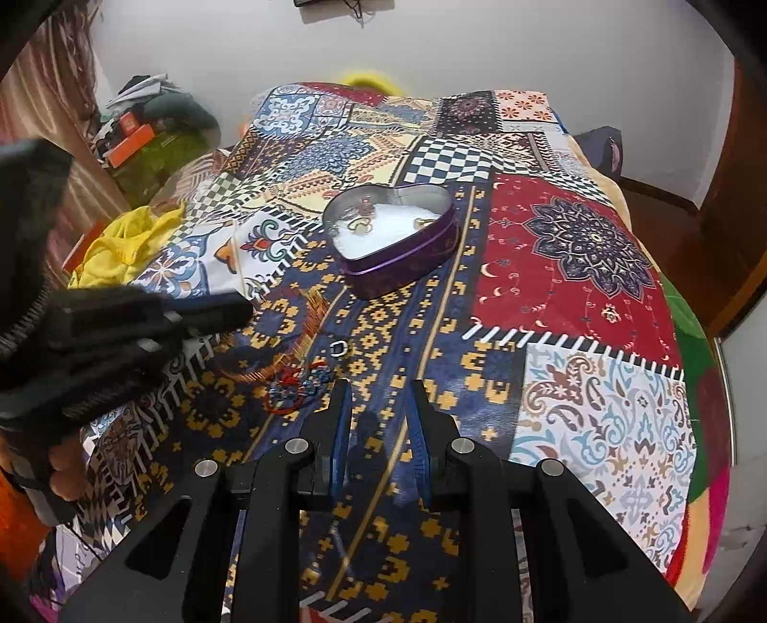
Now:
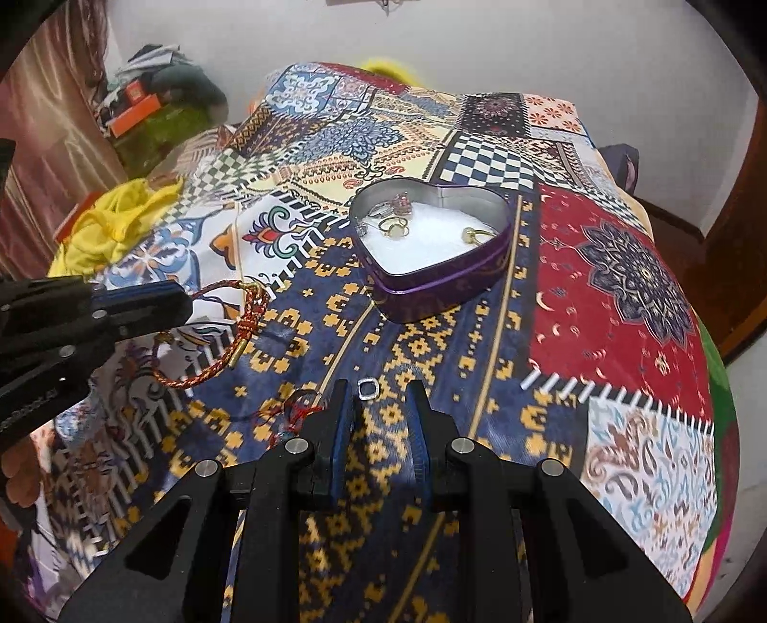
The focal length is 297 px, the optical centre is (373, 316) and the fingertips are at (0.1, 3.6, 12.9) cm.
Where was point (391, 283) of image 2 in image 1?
[352, 267]
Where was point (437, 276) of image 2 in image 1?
[388, 258]
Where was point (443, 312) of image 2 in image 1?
[400, 288]
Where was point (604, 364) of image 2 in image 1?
[544, 316]
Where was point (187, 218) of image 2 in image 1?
[193, 236]
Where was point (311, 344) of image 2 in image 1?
[297, 323]
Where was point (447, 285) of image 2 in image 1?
[400, 265]
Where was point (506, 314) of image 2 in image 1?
[453, 284]
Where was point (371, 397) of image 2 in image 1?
[341, 354]
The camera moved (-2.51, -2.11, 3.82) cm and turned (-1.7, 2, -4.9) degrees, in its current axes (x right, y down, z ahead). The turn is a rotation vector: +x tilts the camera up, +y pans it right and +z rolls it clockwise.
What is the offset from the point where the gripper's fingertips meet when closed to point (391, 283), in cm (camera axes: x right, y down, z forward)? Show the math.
Same point in image 1: (352, 267)
Lens distortion: small
Without the rotation = (352, 267) rotated by (1.7, -2, 4.9) degrees = (346, 256)
Shift in x = 346 − 391 = -45 px
Pixels from centre = 346 − 373 = -27 px
Depth = (focal length × move right − pixels from centre × move ahead) ÷ shift = (297 × (-2.51) − (-27) × 3.82) ÷ (-45) = (-745.47 − (-103.14)) ÷ (-45) = -642.33 ÷ (-45) = 14.3 cm
Right of the camera = (x − centre x) × depth ÷ focal length = (391 − 373) × 14.3 ÷ 297 = 0.9 cm
Down from the camera = (y − centre y) × depth ÷ focal length = (283 − 316) × 14.3 ÷ 297 = -1.6 cm
Offset = (right, down, depth) − fingertips = (0.9, -1.6, 14.3) − (0.1, 3.6, 12.9) = (0.8, -5.2, 1.4) cm
Would the fingertips close on that exact spot? no
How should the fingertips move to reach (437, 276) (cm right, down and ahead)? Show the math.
Same point in image 1: (388, 258)
Lens distortion: small
Without the rotation = (388, 258) rotated by (1.7, -2, 4.9) degrees = (383, 250)
Shift in x = 383 − 437 = -54 px
Pixels from centre = 383 − 373 = 10 px
Depth = (focal length × move right − pixels from centre × move ahead) ÷ shift = (297 × (-2.51) − 10 × 3.82) ÷ (-54) = (-745.47 − 38.2) ÷ (-54) = -783.67 ÷ (-54) = 14.5 cm
Right of the camera = (x − centre x) × depth ÷ focal length = (437 − 373) × 14.5 ÷ 297 = 3.1 cm
Down from the camera = (y − centre y) × depth ÷ focal length = (276 − 316) × 14.5 ÷ 297 = -2.0 cm
Offset = (right, down, depth) − fingertips = (3.1, -2.0, 14.5) − (0.1, 3.6, 12.9) = (3.0, -5.6, 1.6) cm
Would the fingertips close on that exact spot? no
